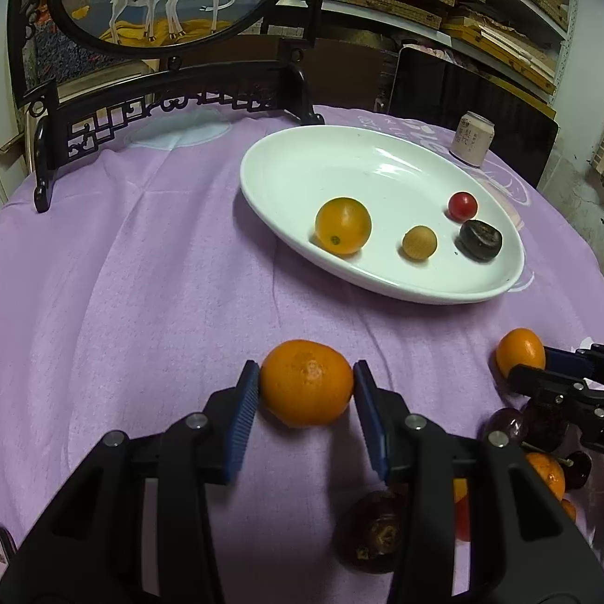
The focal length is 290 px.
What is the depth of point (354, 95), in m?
0.877
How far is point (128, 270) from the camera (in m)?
0.166
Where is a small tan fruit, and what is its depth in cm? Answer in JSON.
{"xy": [419, 243], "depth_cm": 18.8}
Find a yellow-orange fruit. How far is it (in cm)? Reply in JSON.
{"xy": [343, 226], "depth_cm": 16.6}
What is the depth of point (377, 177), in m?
0.277
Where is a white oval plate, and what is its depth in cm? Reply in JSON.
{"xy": [305, 154], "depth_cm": 26.8}
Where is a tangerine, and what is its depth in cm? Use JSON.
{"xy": [306, 382], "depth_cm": 10.2}
